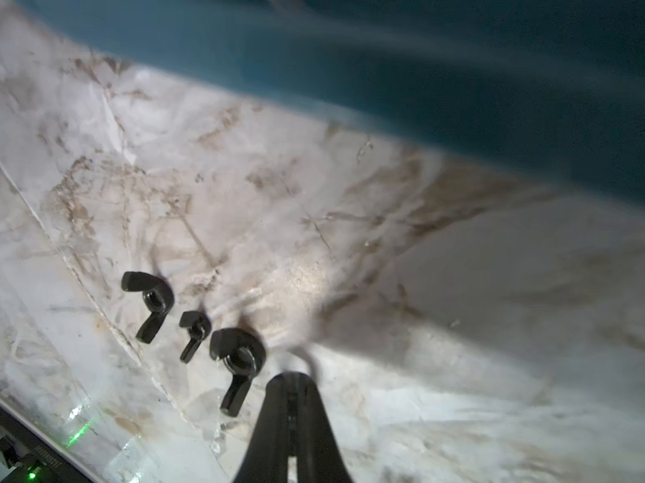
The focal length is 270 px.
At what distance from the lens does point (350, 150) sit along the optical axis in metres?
0.083

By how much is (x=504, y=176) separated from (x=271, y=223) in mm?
69

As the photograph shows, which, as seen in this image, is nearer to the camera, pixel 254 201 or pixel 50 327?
pixel 254 201

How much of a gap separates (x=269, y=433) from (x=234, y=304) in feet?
0.185

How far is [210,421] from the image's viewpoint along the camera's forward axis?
14.6 cm

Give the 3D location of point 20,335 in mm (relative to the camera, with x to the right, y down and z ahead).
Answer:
(-241, 70, 191)

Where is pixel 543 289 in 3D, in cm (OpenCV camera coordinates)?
(5.9, 1.2, 8.1)

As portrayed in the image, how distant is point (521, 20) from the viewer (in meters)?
0.064

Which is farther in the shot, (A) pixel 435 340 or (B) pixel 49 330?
(B) pixel 49 330

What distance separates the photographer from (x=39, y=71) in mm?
107

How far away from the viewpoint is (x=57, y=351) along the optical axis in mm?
179

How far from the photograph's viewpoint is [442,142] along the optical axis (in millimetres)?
76

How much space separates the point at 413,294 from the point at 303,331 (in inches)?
1.74

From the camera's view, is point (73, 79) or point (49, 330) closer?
point (73, 79)

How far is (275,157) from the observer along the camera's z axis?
0.294 feet

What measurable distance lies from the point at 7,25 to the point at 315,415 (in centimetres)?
19.4

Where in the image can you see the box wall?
[457,83]

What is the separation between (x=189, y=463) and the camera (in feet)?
0.548
